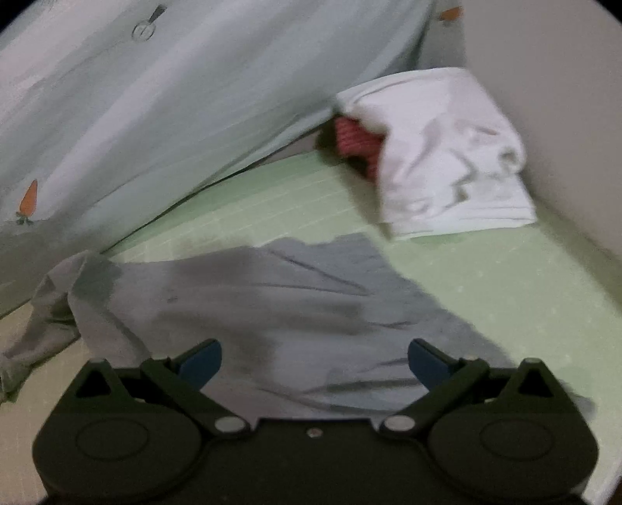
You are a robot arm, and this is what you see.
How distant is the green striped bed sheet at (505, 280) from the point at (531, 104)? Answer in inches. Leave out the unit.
11.9
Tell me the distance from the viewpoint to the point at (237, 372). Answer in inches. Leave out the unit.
8.8
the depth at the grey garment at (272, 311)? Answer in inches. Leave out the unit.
10.6
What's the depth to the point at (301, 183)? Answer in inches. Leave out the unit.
17.8
